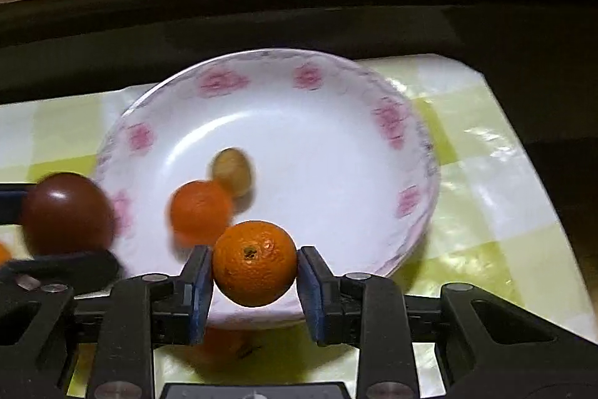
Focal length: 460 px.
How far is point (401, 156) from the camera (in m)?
0.242
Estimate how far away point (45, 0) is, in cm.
31.0
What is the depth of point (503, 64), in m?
0.325
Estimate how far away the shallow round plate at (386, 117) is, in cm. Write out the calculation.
Actual size: about 18.3 cm
Edges: (97, 162), (436, 161)
Size in the image = sqrt((436 - 97)^2 + (162 - 161)^2) = 339 px
Depth = focal length * actual size / size in the image = 460 * 18.3 / 339 = 24.8 cm
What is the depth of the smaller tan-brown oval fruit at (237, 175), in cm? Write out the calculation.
Actual size: about 2.7 cm
Edges: (217, 153), (251, 191)
Size in the image = sqrt((251 - 217)^2 + (191 - 153)^2) = 51 px
Depth = focal length * actual size / size in the image = 460 * 2.7 / 51 = 24.4 cm
